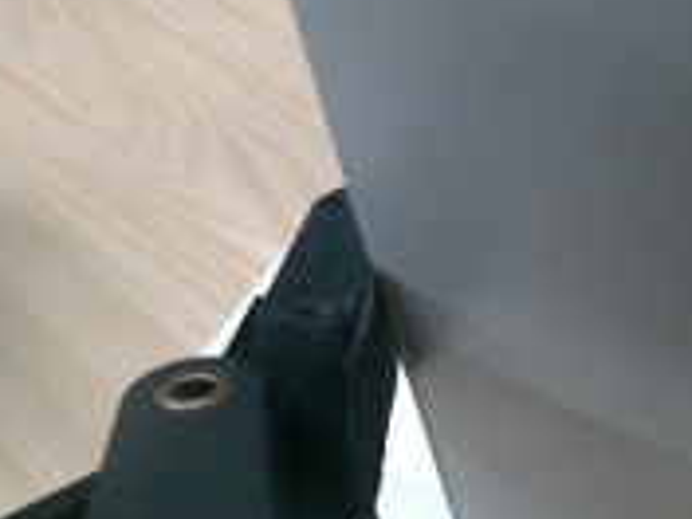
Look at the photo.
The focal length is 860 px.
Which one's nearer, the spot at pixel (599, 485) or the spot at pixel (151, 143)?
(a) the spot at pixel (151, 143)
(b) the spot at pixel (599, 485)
(b) the spot at pixel (599, 485)
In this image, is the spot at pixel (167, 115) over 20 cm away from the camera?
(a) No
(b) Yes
(b) Yes
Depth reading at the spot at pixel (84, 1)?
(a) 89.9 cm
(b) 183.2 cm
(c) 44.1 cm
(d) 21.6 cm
(c) 44.1 cm
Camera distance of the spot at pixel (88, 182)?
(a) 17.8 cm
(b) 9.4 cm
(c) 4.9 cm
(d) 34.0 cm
(d) 34.0 cm
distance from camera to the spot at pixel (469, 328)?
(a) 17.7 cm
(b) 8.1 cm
(b) 8.1 cm
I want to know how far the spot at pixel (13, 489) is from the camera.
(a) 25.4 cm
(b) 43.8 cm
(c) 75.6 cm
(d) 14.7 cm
(a) 25.4 cm
